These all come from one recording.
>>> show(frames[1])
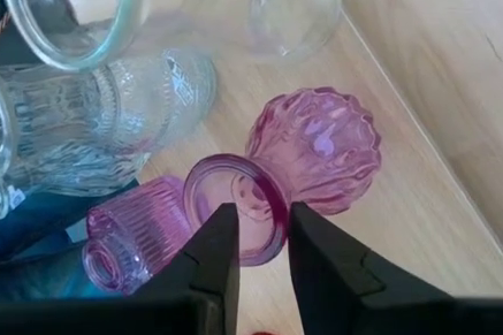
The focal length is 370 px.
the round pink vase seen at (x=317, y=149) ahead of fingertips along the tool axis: 1.1 in
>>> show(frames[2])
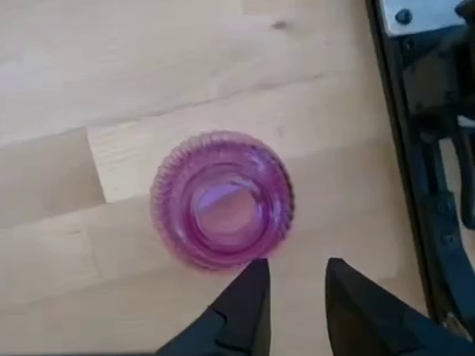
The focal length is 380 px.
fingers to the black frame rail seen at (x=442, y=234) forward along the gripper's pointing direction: 4.8 in
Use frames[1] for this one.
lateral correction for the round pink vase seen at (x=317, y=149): 0.9 in to the right
